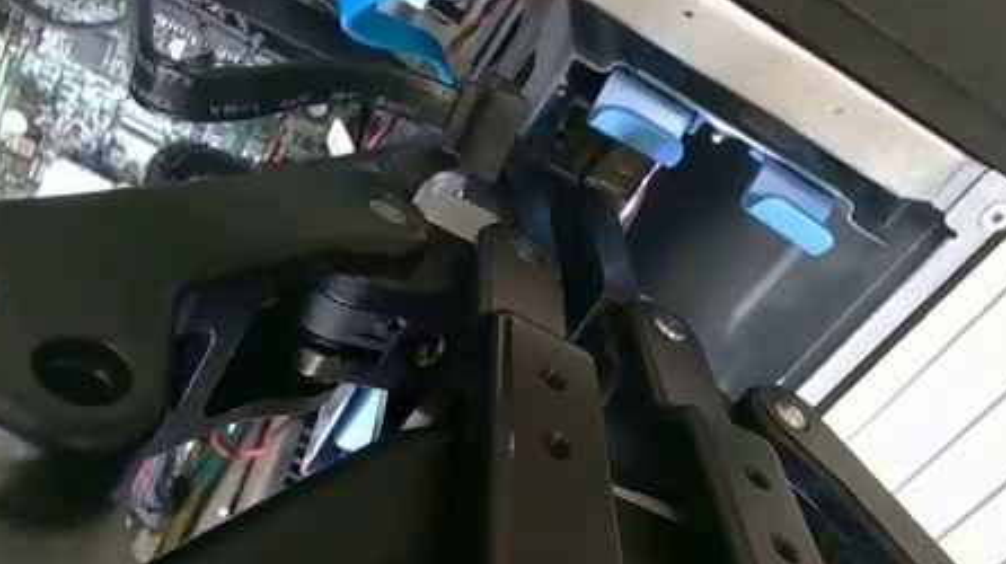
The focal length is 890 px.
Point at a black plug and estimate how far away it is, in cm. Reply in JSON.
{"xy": [488, 116], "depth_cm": 13.6}
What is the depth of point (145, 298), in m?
0.075
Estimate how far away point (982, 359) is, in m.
0.370
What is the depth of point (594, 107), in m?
0.146
